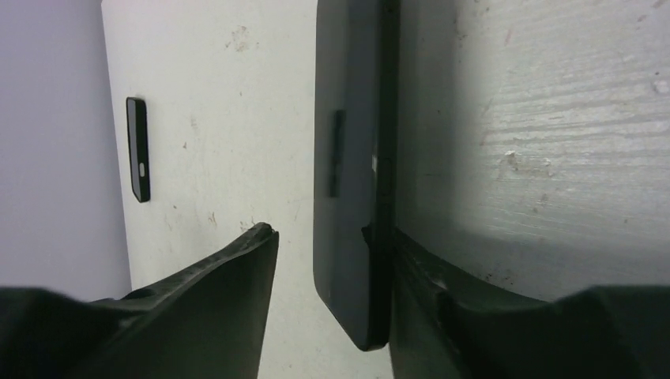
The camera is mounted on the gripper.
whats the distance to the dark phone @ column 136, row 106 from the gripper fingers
Approximately 43.9 centimeters.
